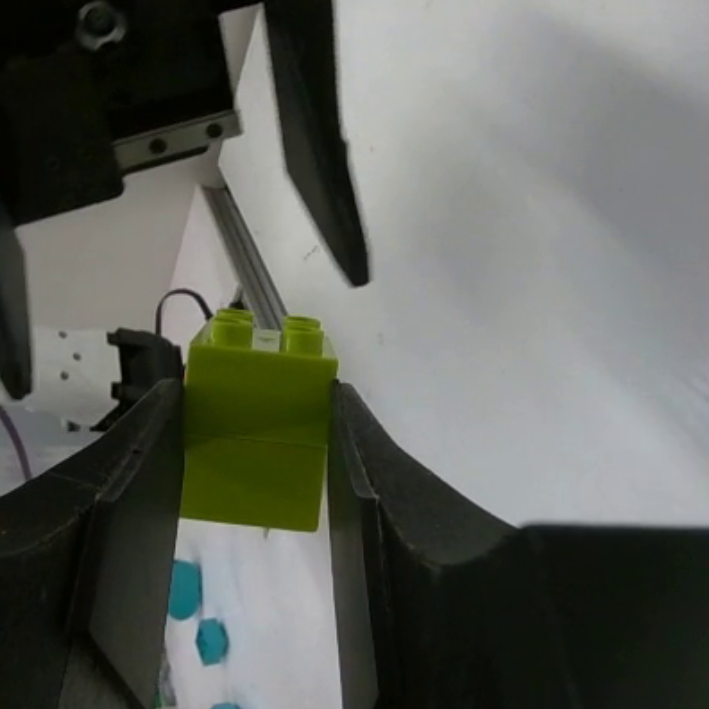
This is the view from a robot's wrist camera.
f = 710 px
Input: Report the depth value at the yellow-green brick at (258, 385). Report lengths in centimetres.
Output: 14.8 cm.
